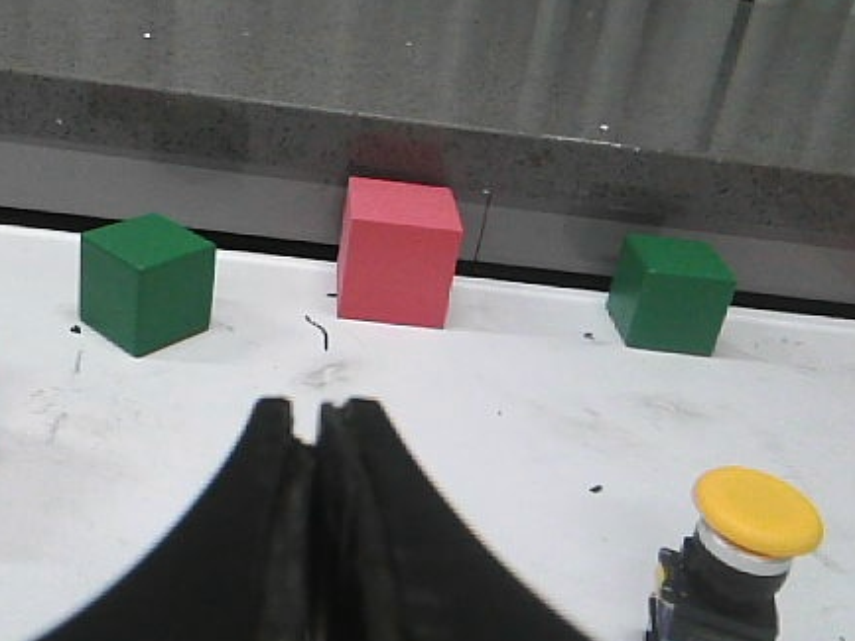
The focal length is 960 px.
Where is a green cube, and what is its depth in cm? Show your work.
Pixel: (144, 292)
Opposite edges: (144, 354), (149, 216)
Span in the image = √((149 - 144)² + (354 - 216)²) = 138 px
Physical span ≈ 7.0 cm
Depth = focal length × physical span / span in the image = 960 × 7.0 / 138 = 48.7 cm
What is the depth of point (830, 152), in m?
0.594
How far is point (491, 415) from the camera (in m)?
0.459
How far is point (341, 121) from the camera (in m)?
0.548
